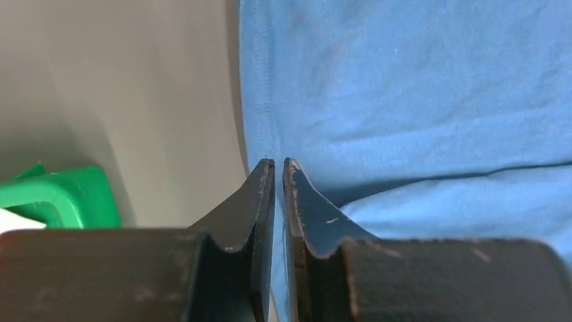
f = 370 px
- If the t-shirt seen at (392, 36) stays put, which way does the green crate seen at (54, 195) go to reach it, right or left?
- right
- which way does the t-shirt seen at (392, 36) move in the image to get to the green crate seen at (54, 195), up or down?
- down
